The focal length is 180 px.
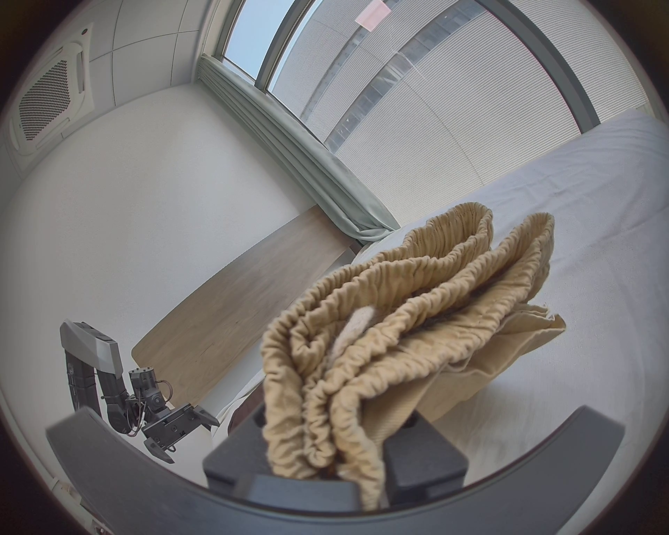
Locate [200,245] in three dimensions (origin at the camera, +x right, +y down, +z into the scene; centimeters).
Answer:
(-72.8, -12.4, 84.4)

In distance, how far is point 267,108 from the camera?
0.96 metres

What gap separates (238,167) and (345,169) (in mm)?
756

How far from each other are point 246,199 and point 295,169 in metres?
0.40

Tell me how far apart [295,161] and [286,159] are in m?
0.08

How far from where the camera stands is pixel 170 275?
0.72 meters

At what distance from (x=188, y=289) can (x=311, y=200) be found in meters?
1.00

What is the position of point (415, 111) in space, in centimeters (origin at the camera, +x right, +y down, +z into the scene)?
(44.1, -84.4, 72.6)

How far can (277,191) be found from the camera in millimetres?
1199

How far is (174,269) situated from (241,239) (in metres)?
0.41

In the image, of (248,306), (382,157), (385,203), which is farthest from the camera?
(385,203)

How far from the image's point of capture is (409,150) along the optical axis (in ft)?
2.89

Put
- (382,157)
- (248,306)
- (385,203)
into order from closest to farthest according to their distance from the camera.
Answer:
(248,306) < (382,157) < (385,203)

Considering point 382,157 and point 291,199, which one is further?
point 291,199

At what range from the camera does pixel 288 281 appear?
1.00 m

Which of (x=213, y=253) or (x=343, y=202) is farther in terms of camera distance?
(x=343, y=202)

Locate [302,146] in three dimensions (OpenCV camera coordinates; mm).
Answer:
(-207, -801, 1042)

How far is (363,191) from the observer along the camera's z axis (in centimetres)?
111.0

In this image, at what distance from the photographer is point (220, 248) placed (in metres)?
0.90

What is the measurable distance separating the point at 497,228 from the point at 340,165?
3.223ft

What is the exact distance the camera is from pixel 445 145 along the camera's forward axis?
29.82 inches

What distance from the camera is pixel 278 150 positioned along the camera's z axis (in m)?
1.13

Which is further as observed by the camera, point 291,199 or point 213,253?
point 291,199
